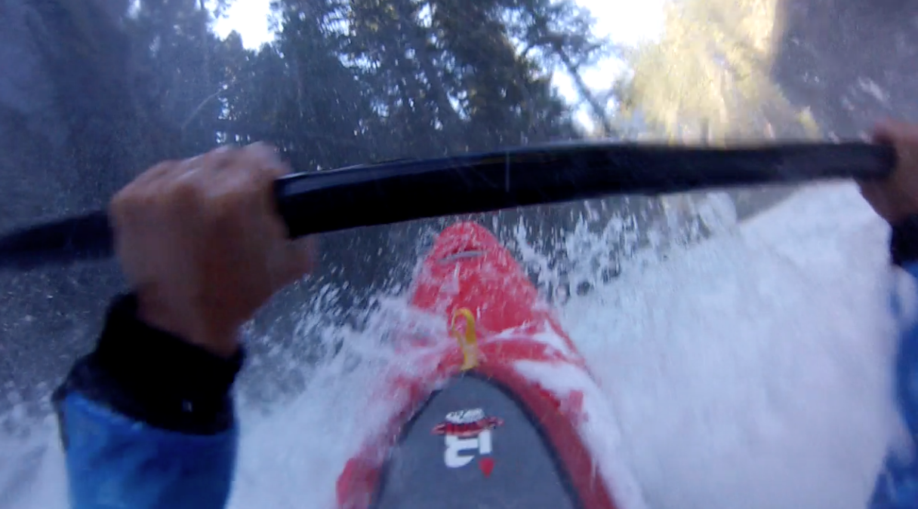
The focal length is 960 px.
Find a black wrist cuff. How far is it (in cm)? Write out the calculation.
Location: (155, 375)
Endpoints: (93, 351), (232, 408)
Span in pixels = √((232 − 93)² + (408 − 351)²) = 150 px
Physical span ≈ 8.0 cm
Depth = focal length × physical span / span in pixels = 960 × 8.0 / 150 = 51.2 cm
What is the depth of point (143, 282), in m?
0.51
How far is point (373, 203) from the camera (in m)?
0.51
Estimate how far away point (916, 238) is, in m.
0.66
